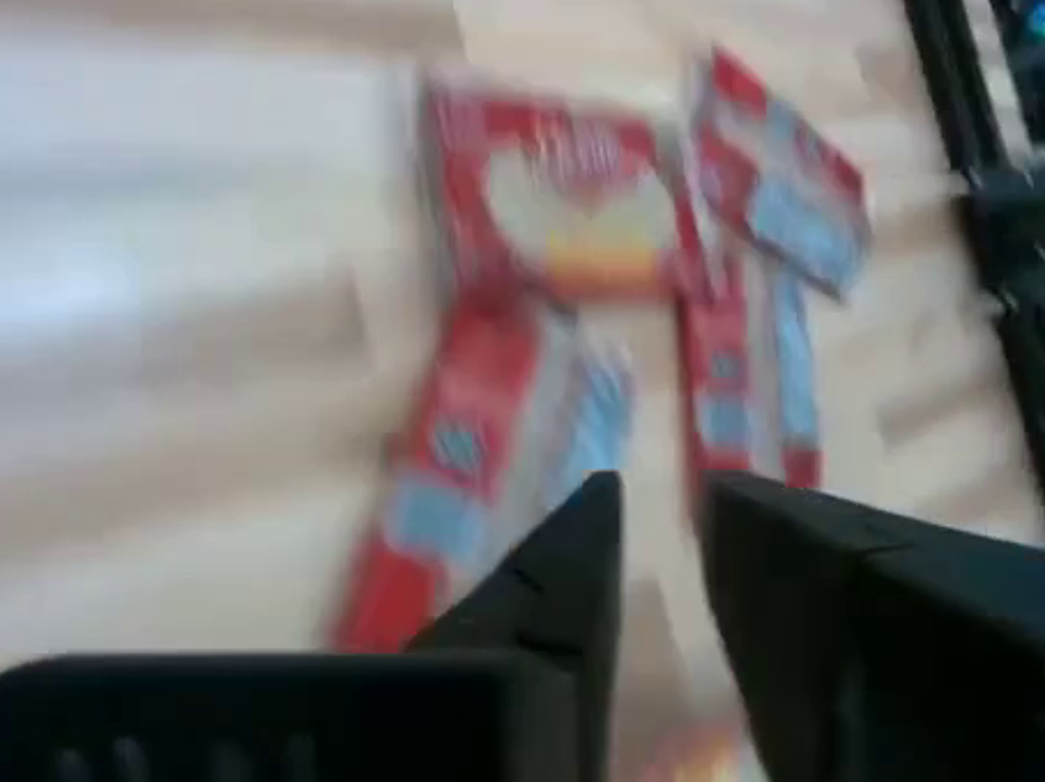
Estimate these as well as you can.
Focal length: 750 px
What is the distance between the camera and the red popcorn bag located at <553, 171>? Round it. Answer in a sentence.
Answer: The red popcorn bag located at <553, 171> sits 0.39 m from the camera.
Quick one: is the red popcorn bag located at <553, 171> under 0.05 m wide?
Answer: No.
